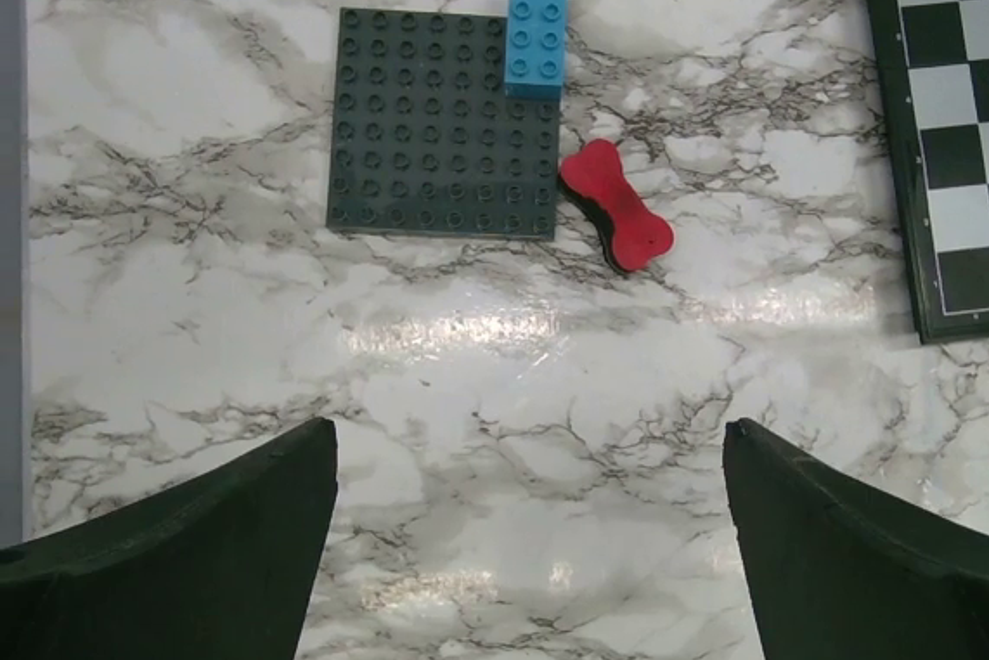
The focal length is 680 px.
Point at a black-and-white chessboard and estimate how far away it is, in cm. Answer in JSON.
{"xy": [988, 9], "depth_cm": 38.8}
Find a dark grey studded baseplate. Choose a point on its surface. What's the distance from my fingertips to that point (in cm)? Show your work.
Where the fingertips would meet: pixel (529, 431), depth ≈ 14.9 cm
Dark grey studded baseplate: pixel (437, 155), depth ≈ 38.2 cm
Forward = object depth - fingertip depth = 38.2 - 14.9 = 23.3 cm
Right of the fingertips ≈ -6.2 cm
Down from the fingertips ≈ -12.7 cm
Straight-line distance = √(forward² + right² + down²) = √(23.3² + (-6.2)² + (-12.7)²) = 27.3 cm
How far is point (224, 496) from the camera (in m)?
0.099
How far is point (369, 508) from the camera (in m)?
0.380
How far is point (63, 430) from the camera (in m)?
0.375
